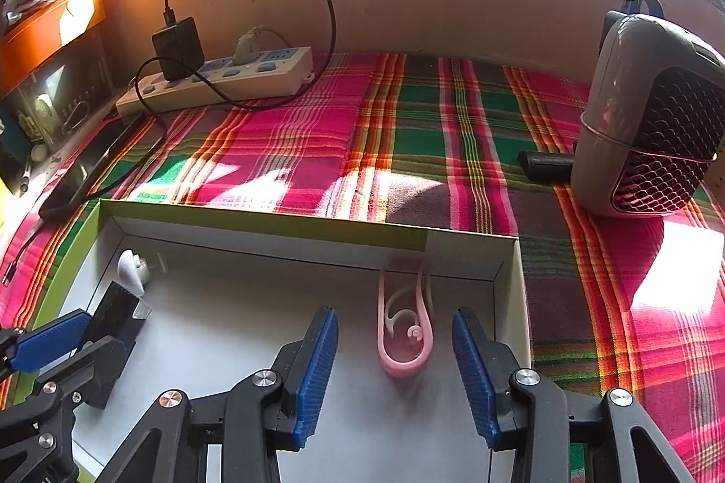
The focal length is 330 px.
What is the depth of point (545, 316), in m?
0.143
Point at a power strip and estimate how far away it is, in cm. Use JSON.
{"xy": [275, 73], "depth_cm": 25.9}
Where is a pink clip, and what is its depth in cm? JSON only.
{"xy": [404, 358], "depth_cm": 11.8}
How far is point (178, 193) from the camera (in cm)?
19.3
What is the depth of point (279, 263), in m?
0.157
